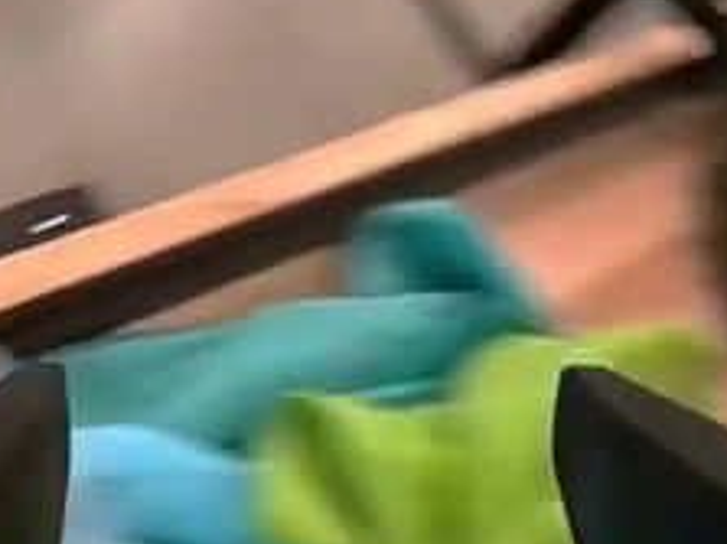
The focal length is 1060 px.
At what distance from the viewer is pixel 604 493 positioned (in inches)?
3.87

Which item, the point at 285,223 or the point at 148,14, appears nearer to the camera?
the point at 285,223

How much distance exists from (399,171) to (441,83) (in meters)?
1.26

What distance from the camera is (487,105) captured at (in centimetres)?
53.4

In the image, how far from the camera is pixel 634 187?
22.20 inches

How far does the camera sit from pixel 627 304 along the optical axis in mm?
529

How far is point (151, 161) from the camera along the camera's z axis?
1.44 meters

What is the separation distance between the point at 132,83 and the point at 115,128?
0.08 meters

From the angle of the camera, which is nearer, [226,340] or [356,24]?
[226,340]

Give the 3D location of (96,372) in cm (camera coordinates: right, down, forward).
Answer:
(-10.2, 3.8, 39.2)

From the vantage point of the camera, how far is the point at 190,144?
1.48 meters

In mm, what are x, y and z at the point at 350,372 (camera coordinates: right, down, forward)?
(-7, 39, 417)

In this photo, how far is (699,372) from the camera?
479mm

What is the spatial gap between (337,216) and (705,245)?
20.6cm

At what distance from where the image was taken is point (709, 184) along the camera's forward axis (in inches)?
22.71

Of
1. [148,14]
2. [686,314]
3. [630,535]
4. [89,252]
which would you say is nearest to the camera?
[630,535]

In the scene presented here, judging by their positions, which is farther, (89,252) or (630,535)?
(89,252)

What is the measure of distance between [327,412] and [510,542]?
73 mm

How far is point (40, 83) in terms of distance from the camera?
1.42 m

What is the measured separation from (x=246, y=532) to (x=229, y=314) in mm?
109

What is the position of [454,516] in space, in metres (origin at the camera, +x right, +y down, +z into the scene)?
(0.029, 0.081, 0.363)

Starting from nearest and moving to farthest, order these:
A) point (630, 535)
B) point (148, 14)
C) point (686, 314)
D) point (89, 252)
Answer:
point (630, 535)
point (89, 252)
point (686, 314)
point (148, 14)

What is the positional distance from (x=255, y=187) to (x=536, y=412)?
0.520 ft
